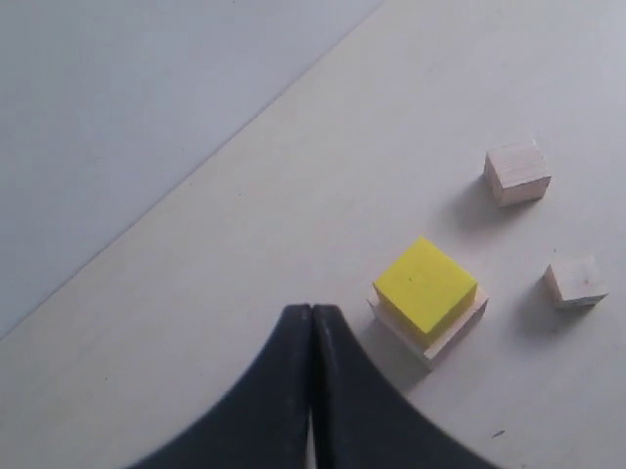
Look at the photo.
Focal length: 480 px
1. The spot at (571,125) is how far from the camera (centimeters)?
57.0 centimeters.
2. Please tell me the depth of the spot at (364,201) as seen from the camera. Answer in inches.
23.3 inches.
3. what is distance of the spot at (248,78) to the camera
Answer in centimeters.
63.4 centimeters.
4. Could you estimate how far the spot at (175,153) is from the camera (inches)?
24.8 inches.
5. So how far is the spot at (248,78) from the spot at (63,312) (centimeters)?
38.6 centimeters.
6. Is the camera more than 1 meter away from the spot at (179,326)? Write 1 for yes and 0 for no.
0
